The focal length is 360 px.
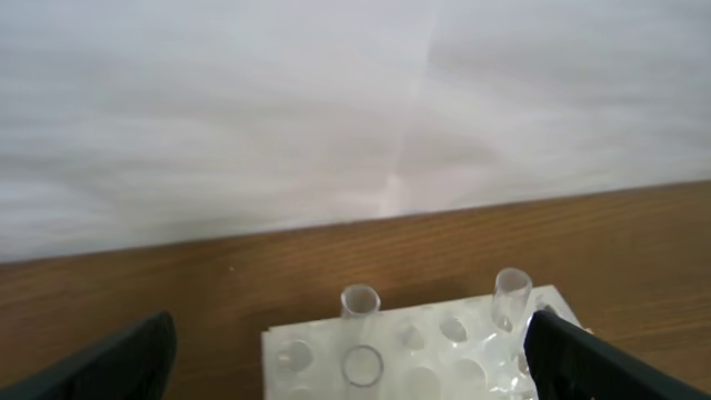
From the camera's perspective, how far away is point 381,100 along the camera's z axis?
275mm

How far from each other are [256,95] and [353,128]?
3.15 inches

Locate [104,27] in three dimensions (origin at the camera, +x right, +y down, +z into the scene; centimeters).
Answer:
(-13.3, -9.5, 19.5)

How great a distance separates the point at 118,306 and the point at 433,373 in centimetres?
24.3

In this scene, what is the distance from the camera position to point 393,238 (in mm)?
355

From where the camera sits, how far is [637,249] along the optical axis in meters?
0.380

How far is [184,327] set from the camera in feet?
0.893

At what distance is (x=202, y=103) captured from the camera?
0.789ft

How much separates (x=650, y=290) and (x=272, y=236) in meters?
0.366

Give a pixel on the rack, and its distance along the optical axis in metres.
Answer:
(428, 347), 0.187 metres

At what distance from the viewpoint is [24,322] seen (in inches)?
10.43

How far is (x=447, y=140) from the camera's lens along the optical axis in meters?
0.321

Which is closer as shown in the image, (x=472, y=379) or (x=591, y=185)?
(x=472, y=379)

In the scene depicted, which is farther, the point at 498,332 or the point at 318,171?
the point at 318,171

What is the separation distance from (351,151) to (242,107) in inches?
3.75

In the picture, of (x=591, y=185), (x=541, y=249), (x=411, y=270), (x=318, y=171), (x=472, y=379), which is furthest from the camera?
(x=591, y=185)

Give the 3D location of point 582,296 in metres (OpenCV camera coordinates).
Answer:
(0.217, 0.088, 0.331)

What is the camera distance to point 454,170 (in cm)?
35.0
